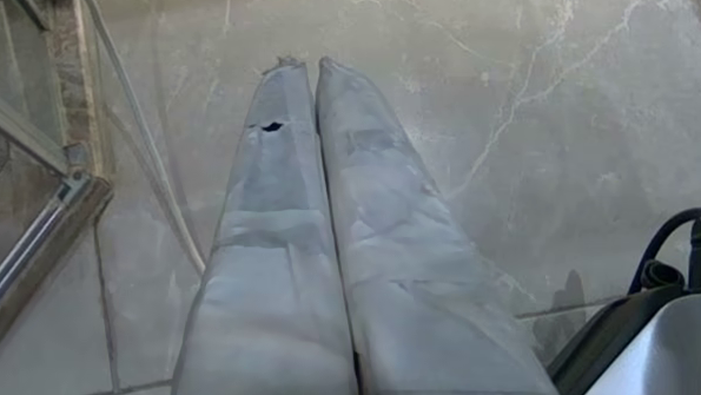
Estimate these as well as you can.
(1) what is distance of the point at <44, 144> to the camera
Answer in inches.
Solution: 18.6 in
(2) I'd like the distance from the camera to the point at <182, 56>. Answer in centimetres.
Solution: 59.8 cm
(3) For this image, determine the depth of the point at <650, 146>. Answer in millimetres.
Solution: 647 mm
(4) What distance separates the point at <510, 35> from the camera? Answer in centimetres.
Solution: 64.8 cm
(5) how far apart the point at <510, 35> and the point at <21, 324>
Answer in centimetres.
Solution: 44.7 cm
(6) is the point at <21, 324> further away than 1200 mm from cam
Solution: no
